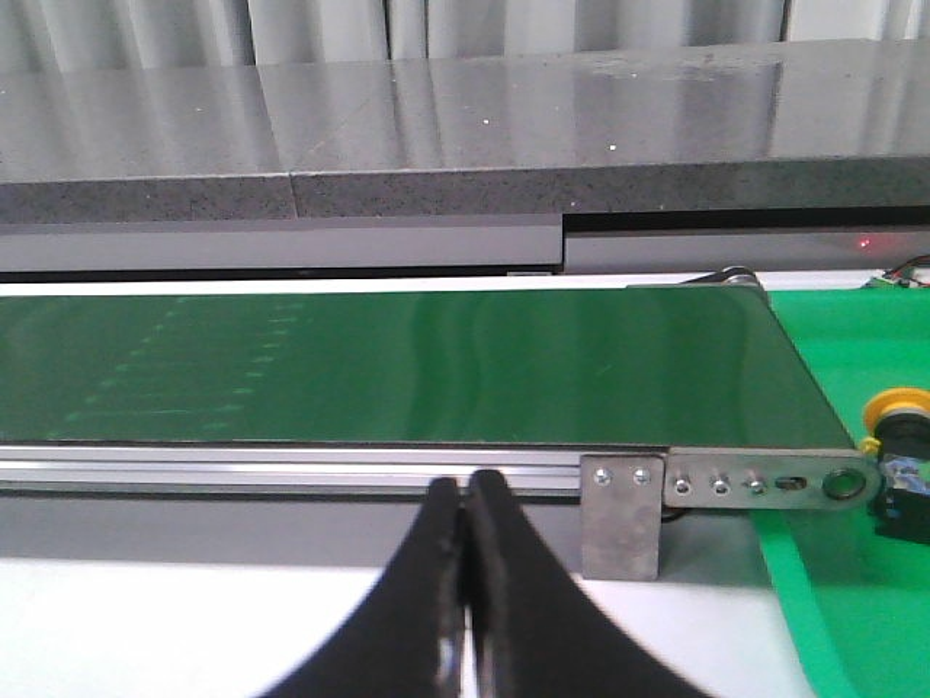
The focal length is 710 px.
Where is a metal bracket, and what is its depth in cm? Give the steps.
Location: (625, 512)
Opposite edges: (580, 517), (659, 519)
Apparent span = √((659 - 580)² + (519 - 517)²) = 79 px
Actual span ≈ 3.3 cm
Distance from the camera = focal length × actual span / apparent span = 710 × 3.3 / 79 = 29.7 cm
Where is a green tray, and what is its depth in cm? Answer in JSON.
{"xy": [850, 612], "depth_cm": 29.0}
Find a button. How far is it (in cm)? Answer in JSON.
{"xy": [897, 441], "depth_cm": 33.7}
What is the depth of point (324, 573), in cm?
33.4
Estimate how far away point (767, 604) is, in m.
0.30
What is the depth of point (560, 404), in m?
0.32
